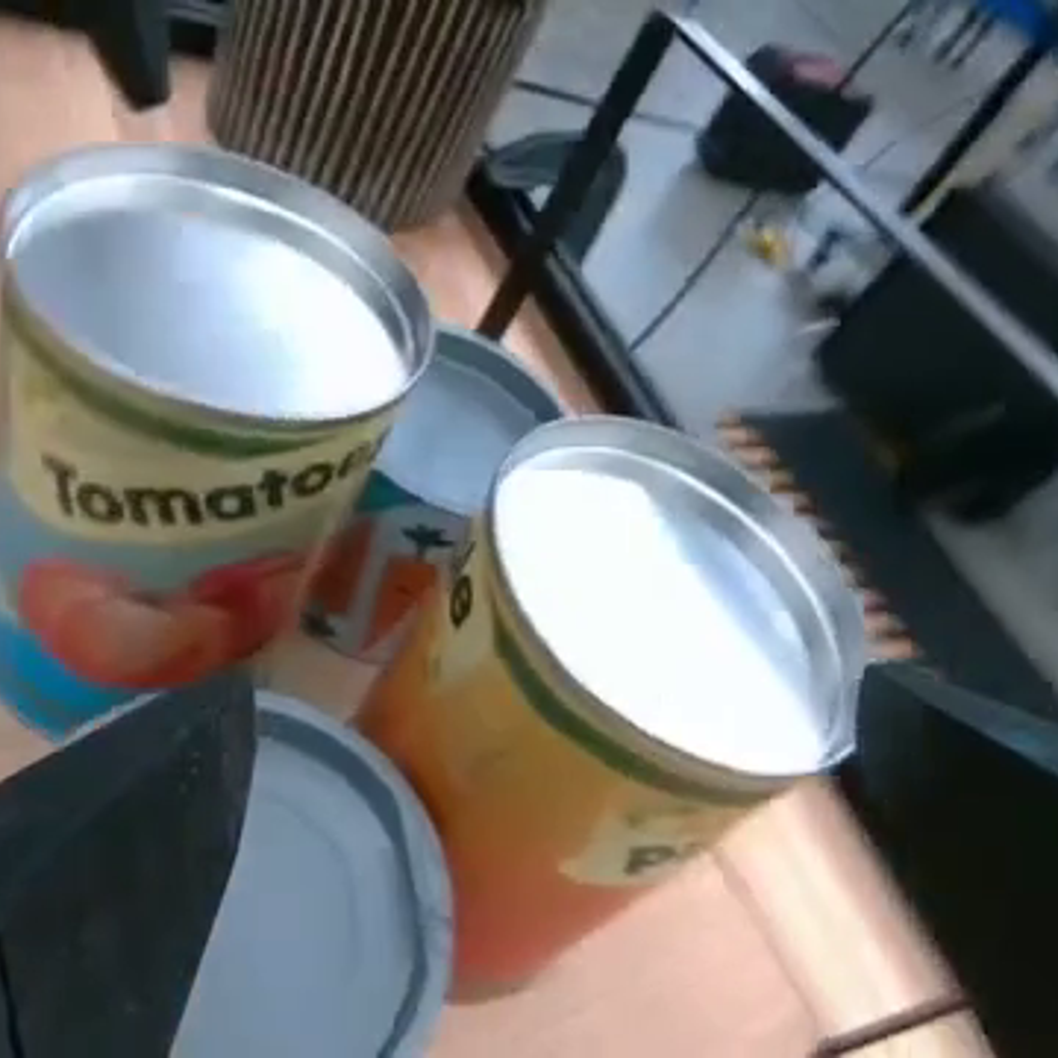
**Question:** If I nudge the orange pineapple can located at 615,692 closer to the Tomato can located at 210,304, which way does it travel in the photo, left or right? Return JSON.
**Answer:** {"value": "left"}

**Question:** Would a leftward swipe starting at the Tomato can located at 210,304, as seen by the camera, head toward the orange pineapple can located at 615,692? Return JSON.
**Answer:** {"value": "no"}

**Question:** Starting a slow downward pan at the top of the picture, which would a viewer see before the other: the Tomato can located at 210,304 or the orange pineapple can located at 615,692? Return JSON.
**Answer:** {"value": "the Tomato can"}

